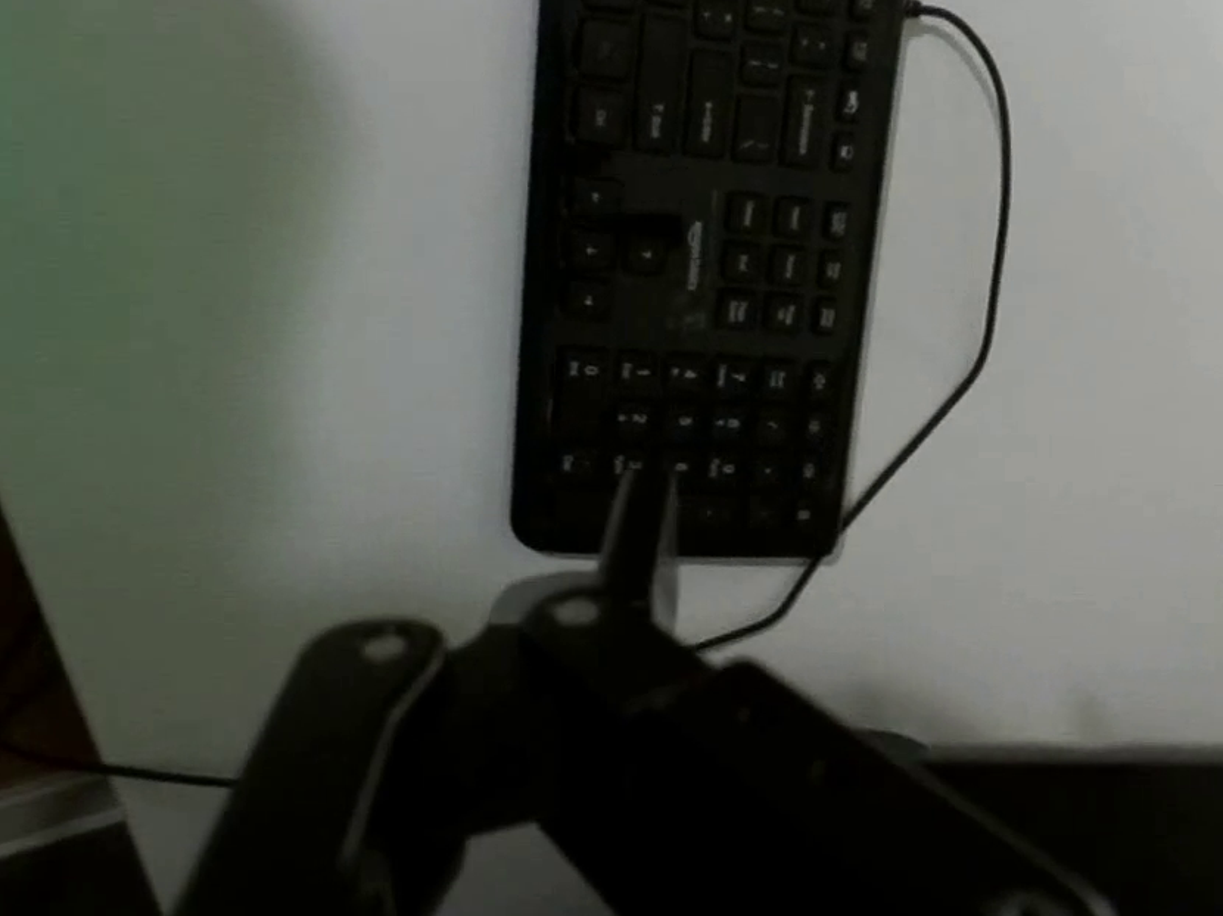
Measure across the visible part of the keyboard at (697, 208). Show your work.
Real size ≈ 13.5 cm
Edge pixels: (529, 197), (876, 220)
Size in the image = √((876 − 529)² + (220 − 197)²) = 348 px
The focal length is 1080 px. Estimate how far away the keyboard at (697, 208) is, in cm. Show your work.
Distance from the camera = focal length × real size ÷ size in the image = 1080 × 13.5 ÷ 348 = 41.9 cm
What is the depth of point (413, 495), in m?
0.421
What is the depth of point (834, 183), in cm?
42.1
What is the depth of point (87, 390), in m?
0.377
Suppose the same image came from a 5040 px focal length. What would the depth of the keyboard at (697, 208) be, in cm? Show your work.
Distance from the camera = focal length × real size ÷ size in the image = 5040 × 13.5 ÷ 348 = 195.5 cm
